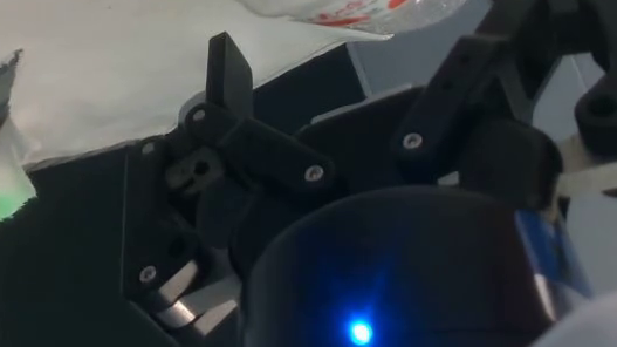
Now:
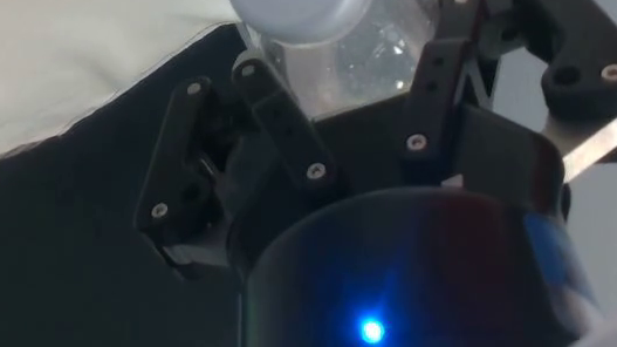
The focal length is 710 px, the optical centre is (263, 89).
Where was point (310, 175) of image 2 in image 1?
moved
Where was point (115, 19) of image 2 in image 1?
[251, 26]
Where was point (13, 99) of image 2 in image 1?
[133, 96]
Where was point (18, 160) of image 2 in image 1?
[121, 154]
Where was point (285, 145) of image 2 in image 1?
moved
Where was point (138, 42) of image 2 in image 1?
[264, 51]
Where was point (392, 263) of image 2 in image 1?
on the gripper
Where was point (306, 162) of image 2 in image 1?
moved
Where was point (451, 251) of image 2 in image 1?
on the gripper
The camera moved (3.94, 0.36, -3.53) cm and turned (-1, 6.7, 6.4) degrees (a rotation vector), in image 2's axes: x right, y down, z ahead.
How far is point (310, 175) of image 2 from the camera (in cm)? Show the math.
Same point in image 1: it moved, so can't triangulate
Depth by eye ≈ 13.9 cm
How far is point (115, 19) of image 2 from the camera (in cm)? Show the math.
Same point in image 1: (251, 26)
Lens distortion: small
Corrected for the turn = (251, 26) rotated by (1, -6.7, -6.4) degrees = (160, 19)
Shift in x = 160 − 115 = 45 px
Pixels from centre = 160 − 263 = -103 px
Depth = (focal length × move right − pixels from centre × move ahead) ÷ shift = (710 × 3.94 − (-103) × (-3.53)) ÷ 45 = (2797.4 − 363.59) ÷ 45 = 2433.81 ÷ 45 = 54.1 cm
